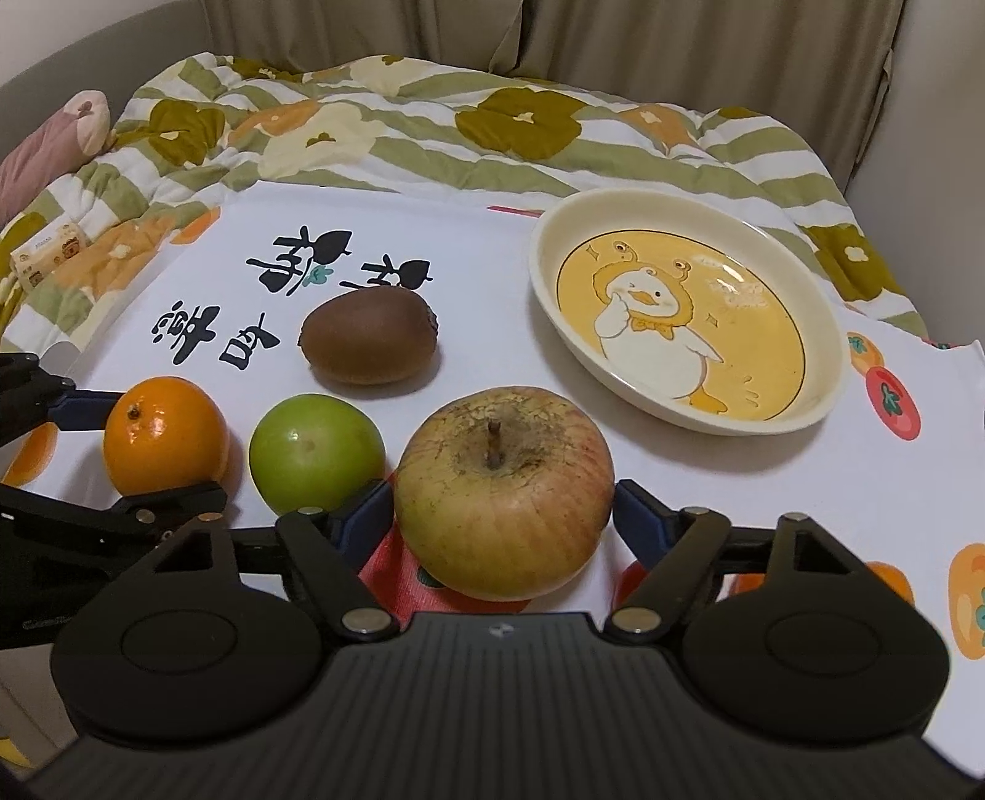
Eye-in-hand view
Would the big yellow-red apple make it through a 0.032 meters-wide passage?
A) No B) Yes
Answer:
A
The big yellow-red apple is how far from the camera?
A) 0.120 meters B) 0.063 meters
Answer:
A
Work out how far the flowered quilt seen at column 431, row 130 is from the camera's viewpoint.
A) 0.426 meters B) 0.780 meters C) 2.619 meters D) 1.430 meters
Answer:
B
